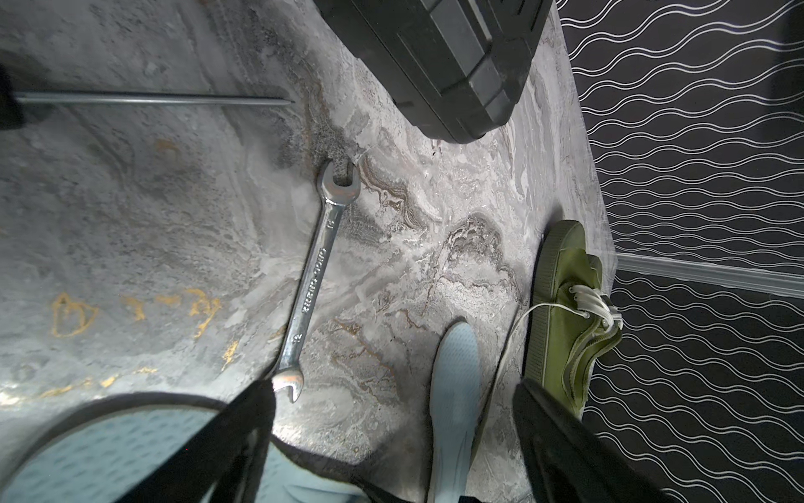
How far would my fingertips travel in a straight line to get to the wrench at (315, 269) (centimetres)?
10.8 centimetres in a straight line.
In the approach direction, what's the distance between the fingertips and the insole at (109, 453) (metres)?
Around 0.011 metres to go.
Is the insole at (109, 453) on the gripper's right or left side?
Hmm, left.
